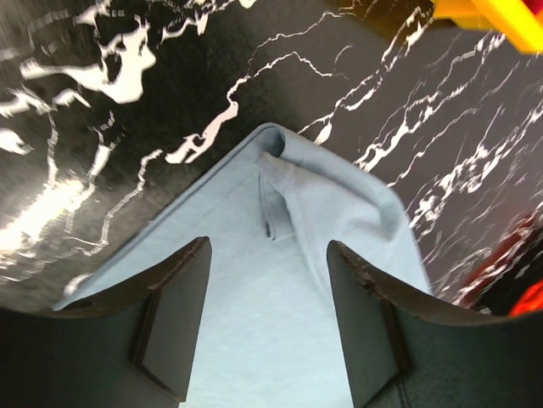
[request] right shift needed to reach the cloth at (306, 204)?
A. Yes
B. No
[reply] A. Yes
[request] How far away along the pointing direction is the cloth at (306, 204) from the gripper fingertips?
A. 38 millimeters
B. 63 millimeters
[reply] B. 63 millimeters
